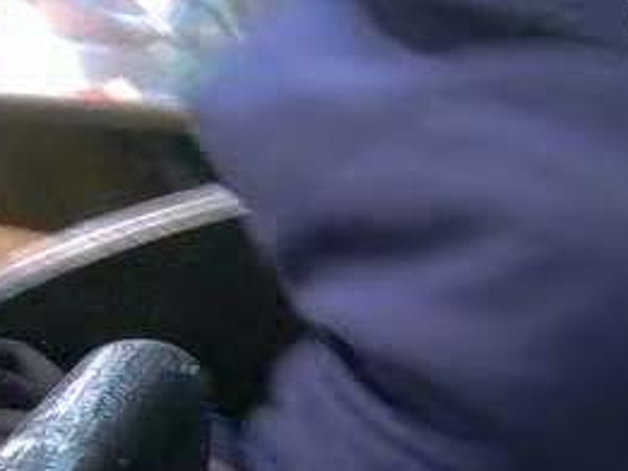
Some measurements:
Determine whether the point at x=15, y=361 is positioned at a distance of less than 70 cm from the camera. yes
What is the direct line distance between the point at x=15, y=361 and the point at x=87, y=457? 21 cm
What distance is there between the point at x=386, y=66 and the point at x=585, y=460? 8 cm
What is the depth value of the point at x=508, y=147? 15 cm
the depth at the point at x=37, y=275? 30 cm
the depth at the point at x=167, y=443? 9 cm
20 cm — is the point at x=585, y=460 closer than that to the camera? yes
